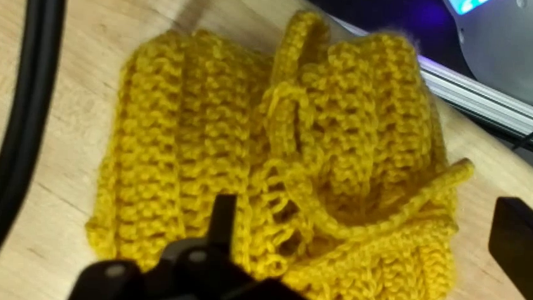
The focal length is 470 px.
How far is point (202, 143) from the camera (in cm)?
18.2
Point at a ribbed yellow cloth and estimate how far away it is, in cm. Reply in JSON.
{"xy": [299, 129], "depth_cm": 18.4}
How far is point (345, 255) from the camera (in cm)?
18.6
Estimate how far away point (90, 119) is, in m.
0.229
